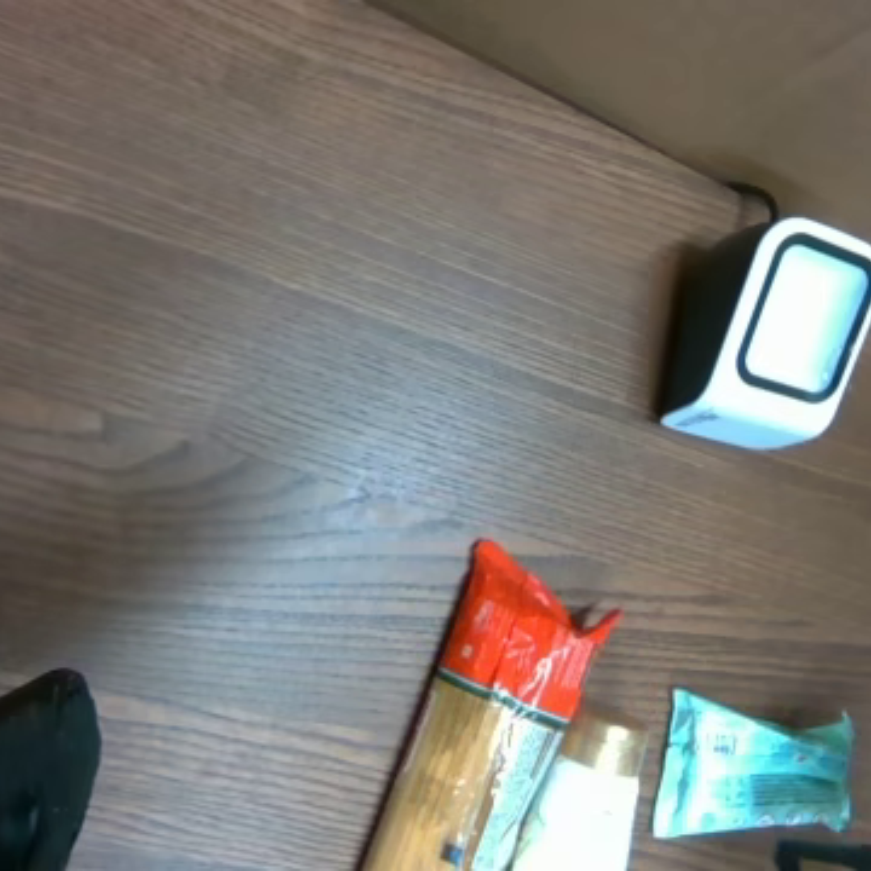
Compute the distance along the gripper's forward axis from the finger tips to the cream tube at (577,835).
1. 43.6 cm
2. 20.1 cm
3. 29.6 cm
2
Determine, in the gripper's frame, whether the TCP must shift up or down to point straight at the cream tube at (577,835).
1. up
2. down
2
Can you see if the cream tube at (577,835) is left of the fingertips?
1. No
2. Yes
1
